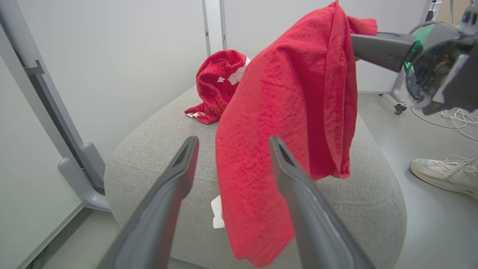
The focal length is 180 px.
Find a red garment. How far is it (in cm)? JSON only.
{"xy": [292, 104], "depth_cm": 16.6}
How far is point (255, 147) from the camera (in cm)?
16.6
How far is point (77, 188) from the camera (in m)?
0.54
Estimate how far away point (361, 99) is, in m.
1.26
